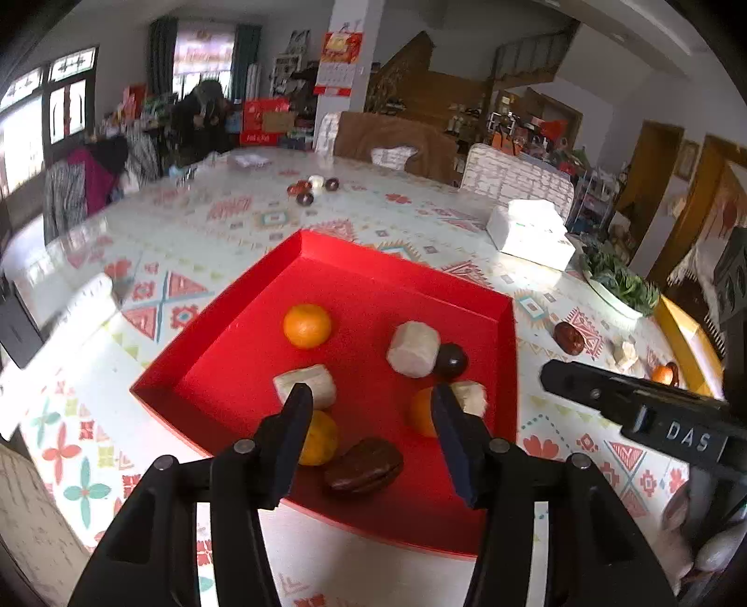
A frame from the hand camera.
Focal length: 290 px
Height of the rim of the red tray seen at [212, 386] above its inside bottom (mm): 28mm
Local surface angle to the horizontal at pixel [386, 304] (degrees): 1 deg
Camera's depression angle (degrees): 41 deg
